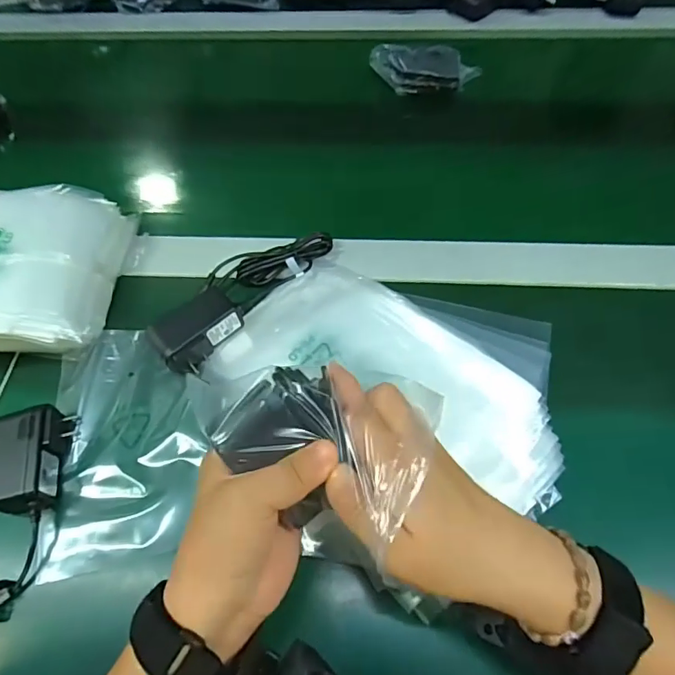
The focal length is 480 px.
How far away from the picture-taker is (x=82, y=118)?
3.490 ft

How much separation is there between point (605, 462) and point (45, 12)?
97.6 centimetres

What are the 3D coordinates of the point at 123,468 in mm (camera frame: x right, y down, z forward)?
(-159, 98, 361)

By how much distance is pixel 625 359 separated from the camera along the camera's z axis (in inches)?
17.81

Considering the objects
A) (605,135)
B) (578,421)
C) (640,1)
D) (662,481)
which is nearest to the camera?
(662,481)

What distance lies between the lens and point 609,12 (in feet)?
2.29

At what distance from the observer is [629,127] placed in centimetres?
106.2

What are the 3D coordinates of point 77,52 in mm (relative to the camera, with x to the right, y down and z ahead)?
(-538, -589, 1001)

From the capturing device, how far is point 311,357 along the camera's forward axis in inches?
14.89

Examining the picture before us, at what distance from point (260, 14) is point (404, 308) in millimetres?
604

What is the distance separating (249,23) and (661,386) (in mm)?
746

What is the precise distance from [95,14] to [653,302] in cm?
86.4

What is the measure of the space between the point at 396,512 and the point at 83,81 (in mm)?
1163

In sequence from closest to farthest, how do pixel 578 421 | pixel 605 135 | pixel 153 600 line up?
pixel 153 600 < pixel 578 421 < pixel 605 135

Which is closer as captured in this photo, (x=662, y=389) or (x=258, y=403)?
(x=258, y=403)

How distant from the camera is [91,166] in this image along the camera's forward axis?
43.74 inches

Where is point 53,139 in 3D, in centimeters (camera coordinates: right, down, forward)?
(-62.5, -43.5, 106.4)

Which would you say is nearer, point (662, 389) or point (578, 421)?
point (662, 389)

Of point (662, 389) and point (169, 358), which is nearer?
point (169, 358)

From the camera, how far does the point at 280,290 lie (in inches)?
17.30

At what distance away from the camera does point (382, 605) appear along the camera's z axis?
311 millimetres

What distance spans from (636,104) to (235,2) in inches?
33.22

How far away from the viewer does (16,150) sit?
104.6cm
